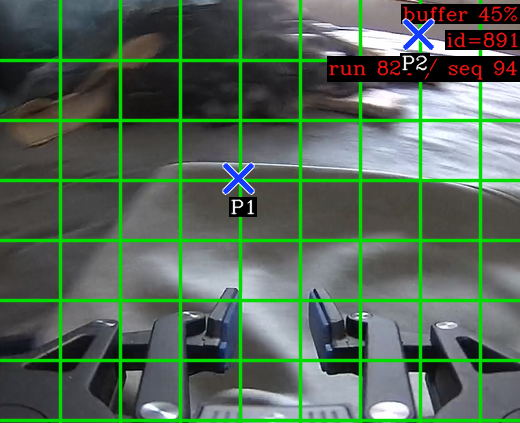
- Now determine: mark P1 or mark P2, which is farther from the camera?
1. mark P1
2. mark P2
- 2
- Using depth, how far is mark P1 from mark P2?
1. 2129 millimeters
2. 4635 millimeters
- 1
